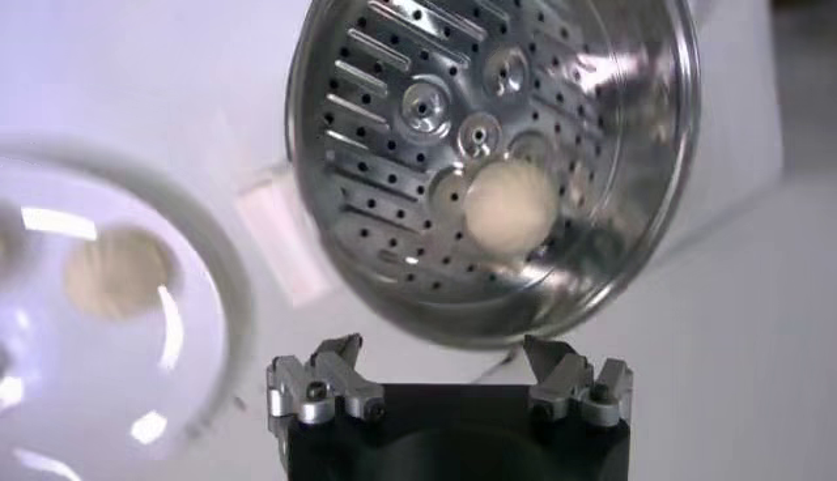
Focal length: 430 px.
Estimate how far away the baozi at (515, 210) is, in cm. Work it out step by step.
Real size ≈ 7.5 cm
Edge pixels: (468, 187), (550, 227)
Apparent size = √((550 - 468)² + (227 - 187)²) = 91 px
Depth = focal length · real size / apparent size = 430 · 7.5 / 91 = 35.4 cm
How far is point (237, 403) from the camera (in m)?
0.45
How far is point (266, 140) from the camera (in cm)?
42.4
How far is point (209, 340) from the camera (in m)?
0.43
